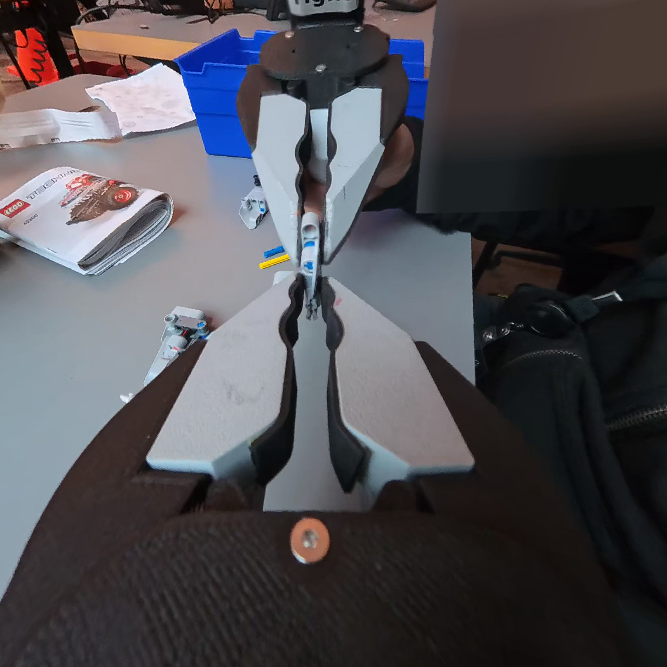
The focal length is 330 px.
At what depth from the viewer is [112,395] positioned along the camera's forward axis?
198mm

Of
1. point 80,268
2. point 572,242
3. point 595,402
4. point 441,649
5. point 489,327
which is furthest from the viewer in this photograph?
point 572,242

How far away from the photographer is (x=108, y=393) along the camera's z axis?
0.652 feet

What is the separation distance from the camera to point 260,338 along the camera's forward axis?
3.76 inches

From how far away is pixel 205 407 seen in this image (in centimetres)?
7.5

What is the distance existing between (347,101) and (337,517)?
18.1 centimetres

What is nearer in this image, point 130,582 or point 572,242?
point 130,582

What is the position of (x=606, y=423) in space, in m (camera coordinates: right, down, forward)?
(0.156, 0.050, 0.206)

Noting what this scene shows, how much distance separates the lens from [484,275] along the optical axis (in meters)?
1.323

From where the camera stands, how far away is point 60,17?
140.3cm

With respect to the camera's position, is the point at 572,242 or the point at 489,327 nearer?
the point at 489,327

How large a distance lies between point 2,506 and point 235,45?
588mm

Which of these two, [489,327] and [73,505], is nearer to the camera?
[73,505]

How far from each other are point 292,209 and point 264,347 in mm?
74

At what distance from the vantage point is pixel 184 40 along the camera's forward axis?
0.537 m

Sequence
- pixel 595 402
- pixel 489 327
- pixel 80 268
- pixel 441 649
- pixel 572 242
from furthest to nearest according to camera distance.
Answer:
pixel 572 242
pixel 489 327
pixel 80 268
pixel 595 402
pixel 441 649

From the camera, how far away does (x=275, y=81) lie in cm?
17.1

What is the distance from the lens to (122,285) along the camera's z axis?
0.254 metres

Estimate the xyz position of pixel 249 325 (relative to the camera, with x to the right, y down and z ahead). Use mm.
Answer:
(-26, -3, 100)

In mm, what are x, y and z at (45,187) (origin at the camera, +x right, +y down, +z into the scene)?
(-270, -137, 285)

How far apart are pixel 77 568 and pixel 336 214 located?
12.9 cm

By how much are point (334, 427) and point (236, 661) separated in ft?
0.133

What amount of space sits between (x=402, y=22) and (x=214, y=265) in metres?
0.889
